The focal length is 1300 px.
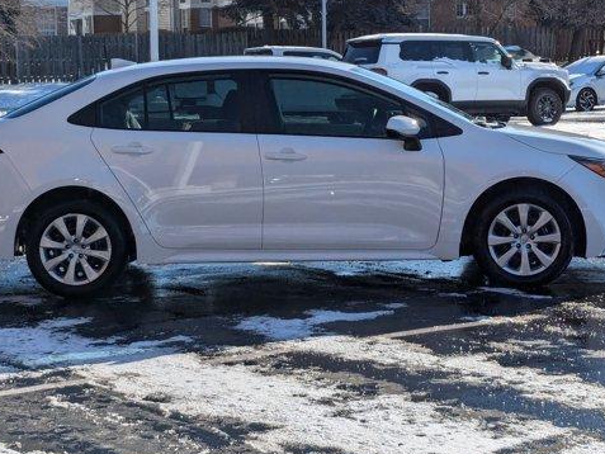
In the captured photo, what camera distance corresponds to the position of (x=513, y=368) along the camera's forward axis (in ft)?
22.7

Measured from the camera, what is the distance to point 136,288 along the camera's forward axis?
9330 mm

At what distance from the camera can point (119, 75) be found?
29.8ft

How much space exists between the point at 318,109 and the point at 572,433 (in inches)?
151

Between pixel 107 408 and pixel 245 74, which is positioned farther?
pixel 245 74

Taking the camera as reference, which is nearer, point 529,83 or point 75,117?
point 75,117

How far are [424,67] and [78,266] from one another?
55.5ft

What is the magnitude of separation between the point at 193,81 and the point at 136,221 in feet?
3.47

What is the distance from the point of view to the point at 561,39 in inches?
2317

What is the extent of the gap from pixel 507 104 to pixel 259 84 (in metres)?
17.1

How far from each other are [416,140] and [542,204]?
3.25 feet

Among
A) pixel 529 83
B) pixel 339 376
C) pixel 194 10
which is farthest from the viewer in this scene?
pixel 194 10

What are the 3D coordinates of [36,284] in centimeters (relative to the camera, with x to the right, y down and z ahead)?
(-194, 42, 946)

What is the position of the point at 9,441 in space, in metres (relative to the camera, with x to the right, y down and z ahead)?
(-1.27, 0.93, 5.61)

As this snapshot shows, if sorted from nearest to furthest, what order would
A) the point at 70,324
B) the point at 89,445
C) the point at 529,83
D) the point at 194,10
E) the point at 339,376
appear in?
the point at 89,445, the point at 339,376, the point at 70,324, the point at 529,83, the point at 194,10

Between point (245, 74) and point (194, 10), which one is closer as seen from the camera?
point (245, 74)

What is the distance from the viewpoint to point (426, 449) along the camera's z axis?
18.0 feet

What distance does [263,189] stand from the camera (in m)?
8.85

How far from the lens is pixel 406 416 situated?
5.99 meters

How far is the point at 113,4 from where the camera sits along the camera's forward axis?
7042 cm

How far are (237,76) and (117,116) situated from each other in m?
0.88

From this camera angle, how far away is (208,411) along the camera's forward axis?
20.1 feet

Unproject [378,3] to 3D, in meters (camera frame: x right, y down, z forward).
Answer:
(3.10, -9.11, 52.74)
